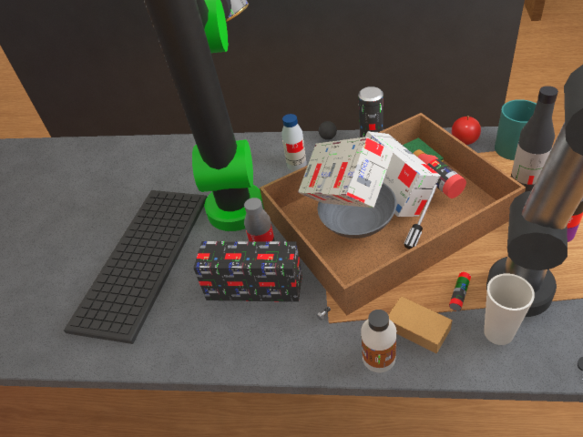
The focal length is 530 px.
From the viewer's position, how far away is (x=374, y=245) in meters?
1.00

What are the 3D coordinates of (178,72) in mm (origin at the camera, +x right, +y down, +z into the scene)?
(-170, -221, 820)

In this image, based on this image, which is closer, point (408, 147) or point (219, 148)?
point (219, 148)

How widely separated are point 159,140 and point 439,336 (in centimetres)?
83.7

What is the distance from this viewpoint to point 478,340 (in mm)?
843

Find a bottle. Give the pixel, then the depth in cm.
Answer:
(378, 341), 77.1 cm

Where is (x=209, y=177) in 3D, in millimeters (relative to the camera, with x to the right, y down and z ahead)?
(-149, -76, 996)

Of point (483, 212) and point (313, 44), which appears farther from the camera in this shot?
point (313, 44)

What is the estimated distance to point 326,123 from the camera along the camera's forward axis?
122.7cm

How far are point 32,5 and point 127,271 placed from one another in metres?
0.89

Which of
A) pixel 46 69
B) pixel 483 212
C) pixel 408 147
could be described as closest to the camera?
pixel 483 212

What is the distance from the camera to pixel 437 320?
84.5 cm

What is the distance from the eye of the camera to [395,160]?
3.303 feet

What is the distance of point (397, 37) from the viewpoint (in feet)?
4.62

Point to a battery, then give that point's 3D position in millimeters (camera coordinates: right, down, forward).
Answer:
[460,291], at (284, 123, 885)

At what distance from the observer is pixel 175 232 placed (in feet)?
3.53

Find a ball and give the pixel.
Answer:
[327,130]

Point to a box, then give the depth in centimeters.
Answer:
[420,324], 84.3 centimeters

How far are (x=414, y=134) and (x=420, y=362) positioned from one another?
1.789 ft

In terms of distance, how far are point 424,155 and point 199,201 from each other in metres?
0.47

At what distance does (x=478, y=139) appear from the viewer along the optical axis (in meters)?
1.19
